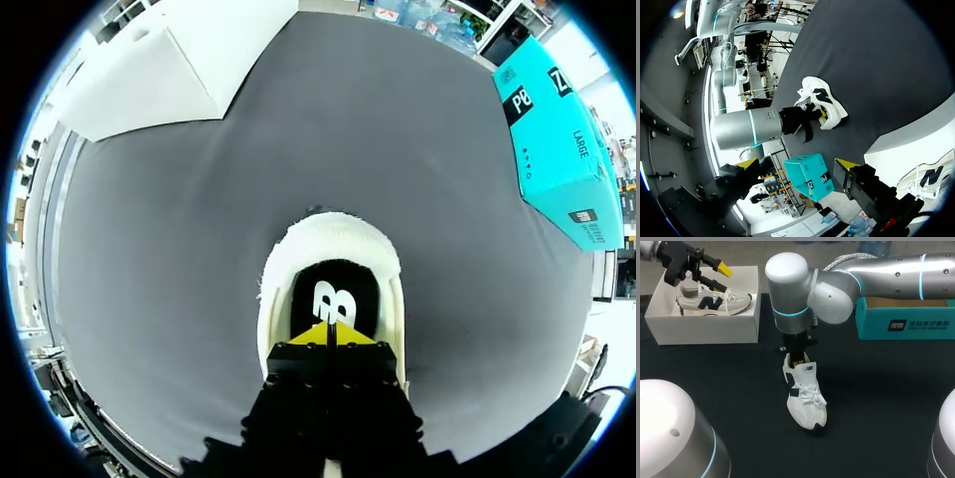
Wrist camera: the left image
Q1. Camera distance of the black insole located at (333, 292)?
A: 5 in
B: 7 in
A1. A

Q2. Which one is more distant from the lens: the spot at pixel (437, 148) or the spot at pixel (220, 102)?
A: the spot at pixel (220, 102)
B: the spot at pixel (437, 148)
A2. B

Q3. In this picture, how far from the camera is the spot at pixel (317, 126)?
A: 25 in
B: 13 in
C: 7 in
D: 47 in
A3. C

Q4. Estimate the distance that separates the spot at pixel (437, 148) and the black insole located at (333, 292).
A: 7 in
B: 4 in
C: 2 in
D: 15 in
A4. A

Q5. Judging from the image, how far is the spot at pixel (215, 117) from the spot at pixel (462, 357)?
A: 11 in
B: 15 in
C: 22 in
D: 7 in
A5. B

